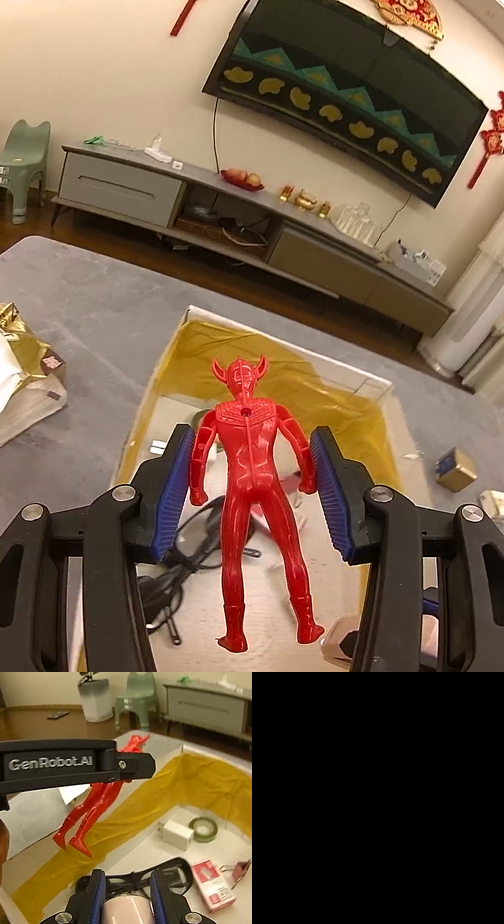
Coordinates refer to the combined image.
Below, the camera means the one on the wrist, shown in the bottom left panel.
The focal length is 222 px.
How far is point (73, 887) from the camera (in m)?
0.257
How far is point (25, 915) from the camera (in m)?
0.204
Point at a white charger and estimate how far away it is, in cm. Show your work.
Pixel: (177, 834)
Opposite edges: (162, 827), (191, 841)
Size in the image = √((191 − 162)² + (841 − 827)²) = 32 px
Physical size ≈ 4.6 cm
Distance from the camera = focal length × physical size / size in the image = 222 × 4.6 / 32 = 31.9 cm
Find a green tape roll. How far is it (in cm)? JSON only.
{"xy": [205, 829], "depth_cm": 32.1}
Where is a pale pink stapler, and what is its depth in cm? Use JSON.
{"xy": [126, 916], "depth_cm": 8.8}
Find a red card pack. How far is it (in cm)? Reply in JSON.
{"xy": [214, 886], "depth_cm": 23.8}
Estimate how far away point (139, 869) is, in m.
0.290
